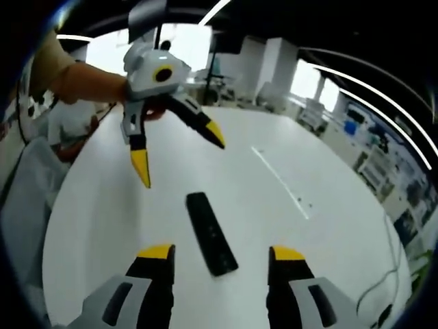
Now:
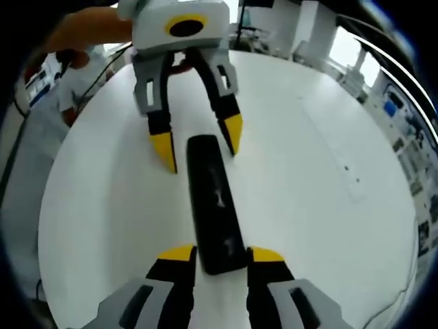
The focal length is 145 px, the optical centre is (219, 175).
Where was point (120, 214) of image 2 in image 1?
[141, 247]
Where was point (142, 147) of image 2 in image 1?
[149, 198]
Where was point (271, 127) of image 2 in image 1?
[238, 179]
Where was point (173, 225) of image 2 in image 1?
[184, 250]
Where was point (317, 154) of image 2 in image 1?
[274, 192]
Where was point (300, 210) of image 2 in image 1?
[265, 231]
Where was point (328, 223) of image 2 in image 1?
[287, 236]
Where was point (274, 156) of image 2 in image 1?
[242, 199]
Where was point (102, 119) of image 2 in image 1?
[102, 168]
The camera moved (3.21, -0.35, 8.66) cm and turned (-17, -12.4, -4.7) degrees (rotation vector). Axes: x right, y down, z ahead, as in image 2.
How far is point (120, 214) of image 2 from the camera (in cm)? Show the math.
Match in image 1: (141, 247)
Lens distortion: too large to triangulate
Depth by eye ~ 13.2 cm
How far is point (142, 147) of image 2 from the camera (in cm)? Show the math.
Match in image 1: (149, 198)
Lens distortion: too large to triangulate
Depth by eye ~ 17.8 cm
